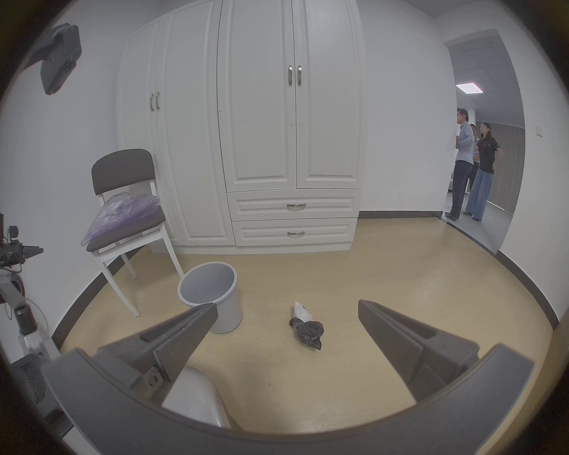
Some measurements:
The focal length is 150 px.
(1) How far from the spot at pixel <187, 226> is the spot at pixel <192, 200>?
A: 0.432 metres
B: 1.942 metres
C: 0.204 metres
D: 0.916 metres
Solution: C: 0.204 metres
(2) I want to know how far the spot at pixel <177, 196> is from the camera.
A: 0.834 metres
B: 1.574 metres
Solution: A: 0.834 metres
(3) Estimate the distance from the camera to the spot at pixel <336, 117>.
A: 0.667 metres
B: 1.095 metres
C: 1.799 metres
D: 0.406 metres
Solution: A: 0.667 metres
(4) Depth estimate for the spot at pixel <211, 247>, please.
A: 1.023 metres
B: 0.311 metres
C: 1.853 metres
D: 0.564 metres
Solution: A: 1.023 metres
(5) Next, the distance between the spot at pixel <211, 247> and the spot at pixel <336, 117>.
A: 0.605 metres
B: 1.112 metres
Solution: B: 1.112 metres
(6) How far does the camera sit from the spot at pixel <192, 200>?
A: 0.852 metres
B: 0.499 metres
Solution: A: 0.852 metres
